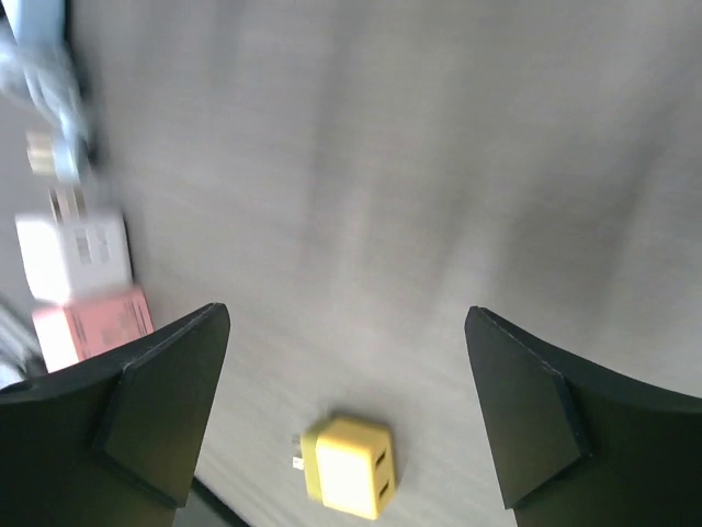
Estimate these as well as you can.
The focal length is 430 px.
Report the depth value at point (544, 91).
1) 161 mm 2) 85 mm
1) 161 mm
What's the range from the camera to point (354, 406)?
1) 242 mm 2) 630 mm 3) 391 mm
1) 242 mm
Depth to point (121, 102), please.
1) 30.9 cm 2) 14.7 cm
1) 30.9 cm
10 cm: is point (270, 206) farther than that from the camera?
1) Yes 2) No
1) Yes
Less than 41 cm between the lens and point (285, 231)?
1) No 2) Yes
2) Yes
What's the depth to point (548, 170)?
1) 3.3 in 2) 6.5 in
2) 6.5 in
